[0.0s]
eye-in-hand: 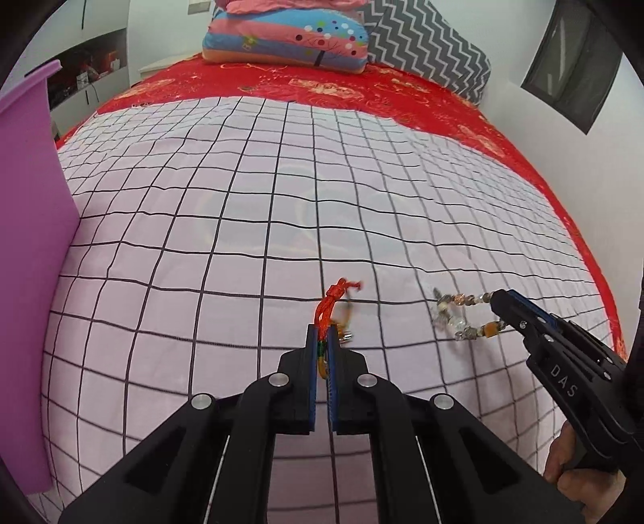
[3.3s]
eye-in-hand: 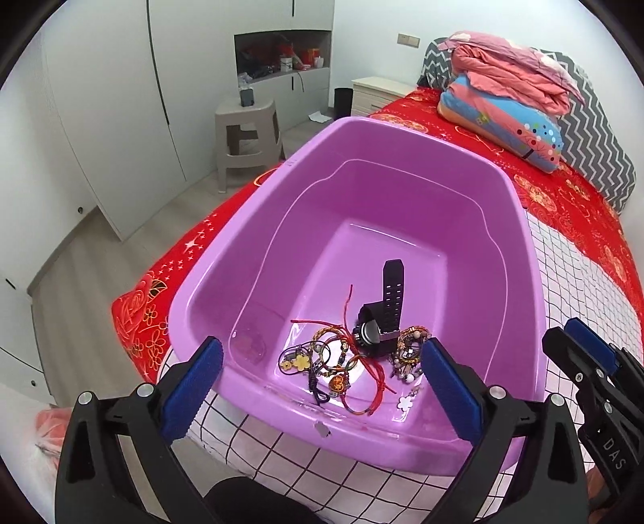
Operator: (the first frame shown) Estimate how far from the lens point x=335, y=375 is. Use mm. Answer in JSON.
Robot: {"estimate_mm": 82}
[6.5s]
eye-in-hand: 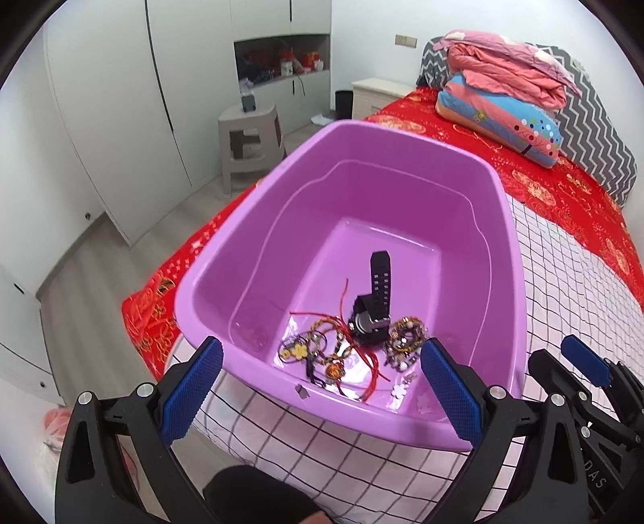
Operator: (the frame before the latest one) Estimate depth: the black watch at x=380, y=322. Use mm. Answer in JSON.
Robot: {"estimate_mm": 250}
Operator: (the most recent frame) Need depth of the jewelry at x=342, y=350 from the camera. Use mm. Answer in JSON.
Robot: {"estimate_mm": 310}
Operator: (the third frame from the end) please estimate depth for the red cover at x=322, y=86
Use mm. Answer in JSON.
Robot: {"estimate_mm": 553}
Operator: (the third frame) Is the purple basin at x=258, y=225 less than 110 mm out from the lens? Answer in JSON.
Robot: {"estimate": false}
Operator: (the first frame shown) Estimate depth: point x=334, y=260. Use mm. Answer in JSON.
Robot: {"estimate_mm": 213}
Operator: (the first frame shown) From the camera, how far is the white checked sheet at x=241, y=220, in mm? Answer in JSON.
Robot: {"estimate_mm": 214}
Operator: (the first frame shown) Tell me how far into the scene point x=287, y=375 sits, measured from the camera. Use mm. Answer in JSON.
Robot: {"estimate_mm": 83}
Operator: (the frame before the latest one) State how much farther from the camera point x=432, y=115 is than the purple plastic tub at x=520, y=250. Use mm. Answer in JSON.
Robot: {"estimate_mm": 702}
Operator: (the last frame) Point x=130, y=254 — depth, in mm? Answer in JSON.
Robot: {"estimate_mm": 1074}
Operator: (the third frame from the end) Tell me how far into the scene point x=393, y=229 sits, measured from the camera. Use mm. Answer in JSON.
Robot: {"estimate_mm": 257}
